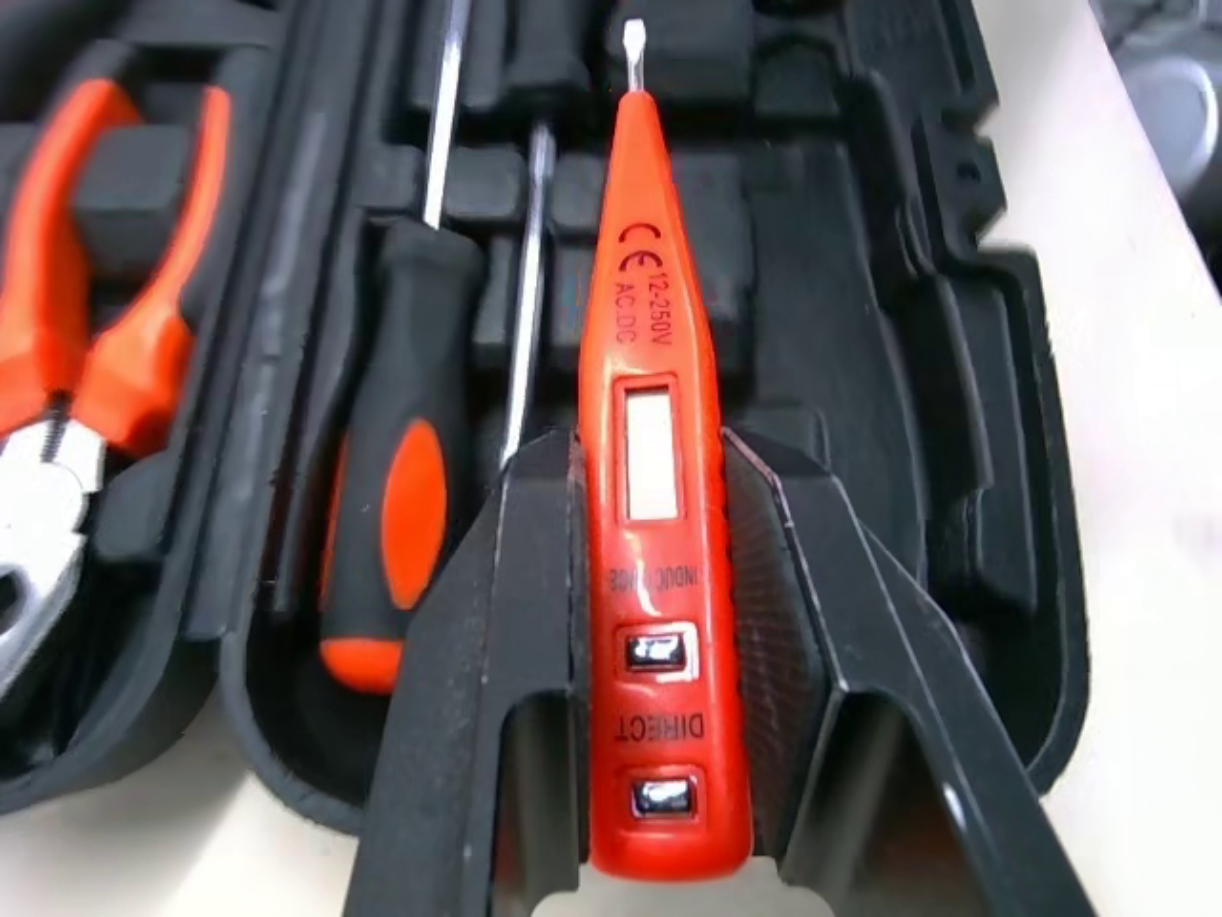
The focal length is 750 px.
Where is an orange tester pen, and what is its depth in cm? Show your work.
Position in the image: (646, 306)
Edges: (582, 452), (723, 448)
Size in the image = sqrt((723 - 582)^2 + (452 - 448)^2) = 141 px
Actual size: about 1.7 cm
Distance from the camera = focal length * actual size / size in the image = 750 * 1.7 / 141 = 9.0 cm
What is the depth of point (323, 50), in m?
0.172
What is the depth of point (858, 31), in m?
0.184
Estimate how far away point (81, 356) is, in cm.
14.7
